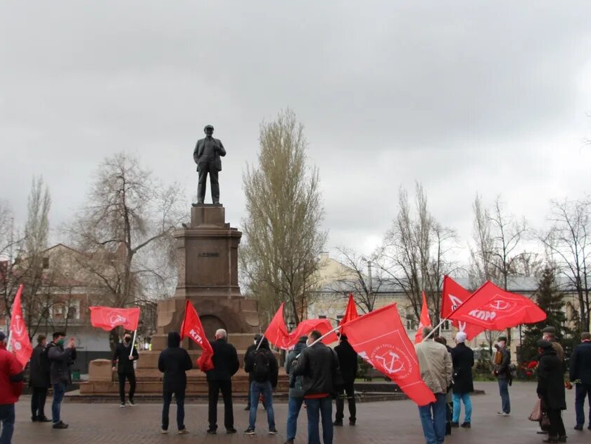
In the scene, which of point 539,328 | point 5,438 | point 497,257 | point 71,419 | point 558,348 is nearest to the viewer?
point 5,438

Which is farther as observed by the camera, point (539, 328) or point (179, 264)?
point (539, 328)

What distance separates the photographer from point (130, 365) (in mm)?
20565

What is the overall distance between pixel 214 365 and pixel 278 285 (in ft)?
118

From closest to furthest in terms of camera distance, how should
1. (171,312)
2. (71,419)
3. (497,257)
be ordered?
(71,419)
(171,312)
(497,257)

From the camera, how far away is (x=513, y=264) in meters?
63.9

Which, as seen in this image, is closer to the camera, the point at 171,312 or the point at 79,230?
the point at 171,312

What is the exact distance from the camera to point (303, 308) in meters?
52.1

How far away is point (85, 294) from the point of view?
55.6 metres

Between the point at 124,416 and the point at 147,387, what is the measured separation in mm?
5358

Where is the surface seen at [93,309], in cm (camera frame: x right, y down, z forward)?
(-587, 252, 2352)

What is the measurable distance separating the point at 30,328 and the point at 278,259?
54.1 ft

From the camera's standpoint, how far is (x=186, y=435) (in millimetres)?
14413

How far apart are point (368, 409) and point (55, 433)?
8.78 m

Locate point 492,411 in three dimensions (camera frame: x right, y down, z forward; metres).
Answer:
(4.80, 4.64, 20.25)

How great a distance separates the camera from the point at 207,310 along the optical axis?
24.4 m

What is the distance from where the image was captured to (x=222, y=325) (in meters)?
24.5

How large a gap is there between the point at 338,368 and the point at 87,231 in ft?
135

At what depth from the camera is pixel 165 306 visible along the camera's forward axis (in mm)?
24407

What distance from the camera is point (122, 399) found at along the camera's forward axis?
66.1ft

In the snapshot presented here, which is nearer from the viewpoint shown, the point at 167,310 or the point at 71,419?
the point at 71,419

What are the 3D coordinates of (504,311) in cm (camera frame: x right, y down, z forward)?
(371, 159, 1481)

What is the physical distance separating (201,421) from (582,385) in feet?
24.7
